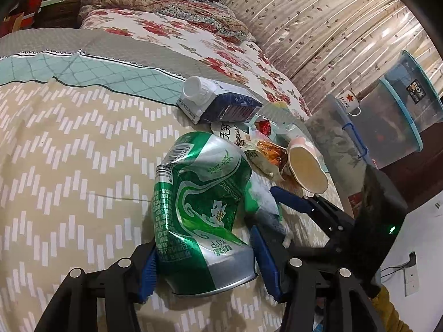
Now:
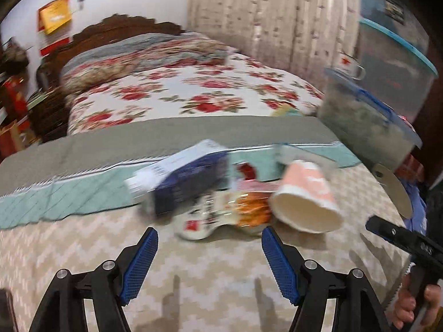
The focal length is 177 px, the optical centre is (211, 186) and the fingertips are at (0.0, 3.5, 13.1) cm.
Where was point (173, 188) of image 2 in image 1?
[226, 105]
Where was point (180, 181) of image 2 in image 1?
[232, 103]
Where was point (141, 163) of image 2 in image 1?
[178, 79]
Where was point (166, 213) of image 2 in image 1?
[209, 122]
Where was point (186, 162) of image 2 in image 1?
[238, 93]
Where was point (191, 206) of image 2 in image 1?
[221, 129]
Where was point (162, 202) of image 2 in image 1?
[213, 110]
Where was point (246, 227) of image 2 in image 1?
[265, 162]
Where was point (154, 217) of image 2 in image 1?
[196, 121]
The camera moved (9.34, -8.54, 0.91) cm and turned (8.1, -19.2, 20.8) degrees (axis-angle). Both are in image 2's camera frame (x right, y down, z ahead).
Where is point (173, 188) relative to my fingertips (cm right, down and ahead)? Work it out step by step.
Match in image 1: (226, 105)
Lens distortion: small
Corrected for the turn = (226, 105) rotated by (-8.1, 19.2, -20.8) degrees = (259, 119)
Disparity in x = 259 − 173 = 86 px
Pixels from centre = 259 − 211 = 48 px
Depth = (focal length × move right − pixels from centre × move ahead) / disparity = (177 × 9.34 − 48 × 0.91) / 86 = (1653.18 − 43.68) / 86 = 1609.5 / 86 = 18.7 cm
Right of the camera = (x − centre x) × depth / focal length = (173 − 211) × 18.7 / 177 = -4.0 cm
Down from the camera = (y − centre y) × depth / focal length = (188 − 186) × 18.7 / 177 = 0.2 cm
From the fingertips = (right, down, depth) − fingertips = (-4.0, 0.2, 18.7) − (0.0, 3.5, 13.1) = (-4.0, -3.3, 5.6) cm
Between the fingers? no
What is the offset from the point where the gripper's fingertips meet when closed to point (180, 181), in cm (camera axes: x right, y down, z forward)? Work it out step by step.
Match in image 1: (232, 103)
Lens distortion: small
Corrected for the turn = (232, 103) rotated by (-8.1, 19.2, -20.8) degrees = (264, 114)
Disparity in x = 264 − 180 = 84 px
Pixels from centre = 264 − 211 = 53 px
Depth = (focal length × move right − pixels from centre × move ahead) / disparity = (177 × 9.34 − 53 × 0.91) / 84 = (1653.18 − 48.23) / 84 = 1604.95 / 84 = 19.1 cm
Right of the camera = (x − centre x) × depth / focal length = (180 − 211) × 19.1 / 177 = -3.3 cm
Down from the camera = (y − centre y) × depth / focal length = (181 − 186) × 19.1 / 177 = -0.5 cm
From the fingertips = (right, down, depth) − fingertips = (-3.3, -0.5, 19.1) − (0.0, 3.5, 13.1) = (-3.3, -4.0, 6.0) cm
Between the fingers? no
